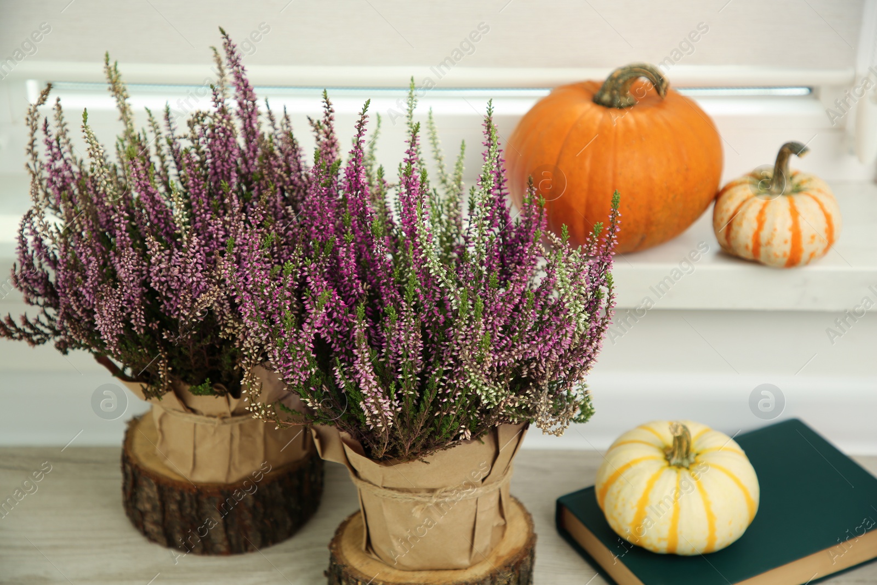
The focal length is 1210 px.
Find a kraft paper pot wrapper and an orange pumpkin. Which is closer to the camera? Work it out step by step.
Kraft paper pot wrapper: pixel (431, 499), depth ~ 73.9 cm
Orange pumpkin: pixel (618, 156), depth ~ 88.8 cm
Comparison: 73.9 < 88.8
Closer: kraft paper pot wrapper
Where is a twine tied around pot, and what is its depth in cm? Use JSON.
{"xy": [432, 495], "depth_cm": 73.9}
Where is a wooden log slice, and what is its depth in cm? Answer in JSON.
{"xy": [213, 503], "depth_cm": 83.3}
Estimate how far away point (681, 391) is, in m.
1.001
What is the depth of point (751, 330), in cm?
98.3
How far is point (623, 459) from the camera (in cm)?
83.4
